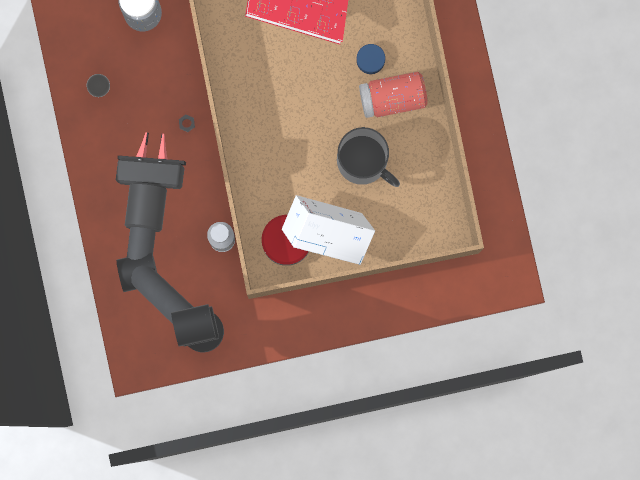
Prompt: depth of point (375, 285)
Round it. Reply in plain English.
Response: The z-distance from the camera to point (375, 285) is 400 cm.

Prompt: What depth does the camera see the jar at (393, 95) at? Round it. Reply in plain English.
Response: The jar at (393, 95) is at a depth of 397 cm.

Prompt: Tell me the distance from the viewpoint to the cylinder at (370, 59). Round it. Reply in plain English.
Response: The cylinder at (370, 59) sits 401 cm from the camera.

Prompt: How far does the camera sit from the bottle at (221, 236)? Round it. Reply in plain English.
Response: The bottle at (221, 236) is at a depth of 389 cm.

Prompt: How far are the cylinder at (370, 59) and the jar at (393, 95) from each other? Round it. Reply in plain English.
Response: From the cylinder at (370, 59) to the jar at (393, 95) it is 9 cm.

